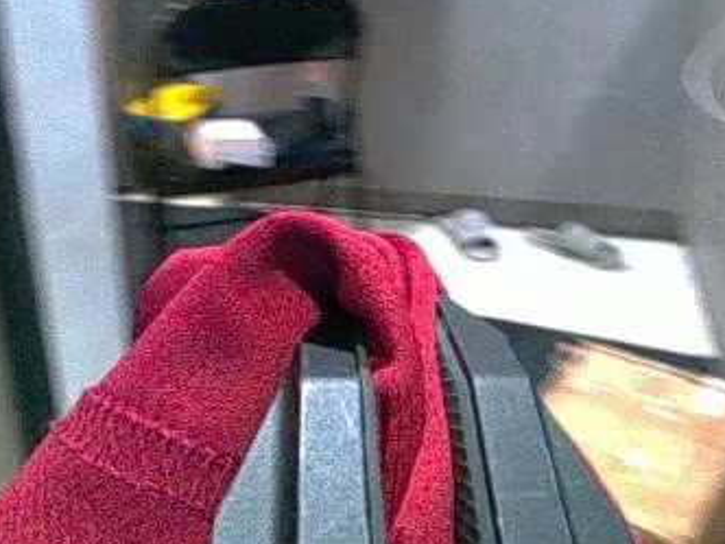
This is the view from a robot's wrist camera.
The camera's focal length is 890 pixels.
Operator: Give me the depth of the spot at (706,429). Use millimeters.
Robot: 1238 millimeters
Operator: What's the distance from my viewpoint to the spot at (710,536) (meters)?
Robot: 1.120 meters
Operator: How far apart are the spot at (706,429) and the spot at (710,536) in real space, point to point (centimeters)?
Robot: 16.4 centimeters
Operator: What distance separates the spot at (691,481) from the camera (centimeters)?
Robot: 115.8 centimeters
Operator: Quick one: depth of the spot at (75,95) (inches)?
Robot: 46.8 inches
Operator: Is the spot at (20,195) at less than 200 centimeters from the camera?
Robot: yes
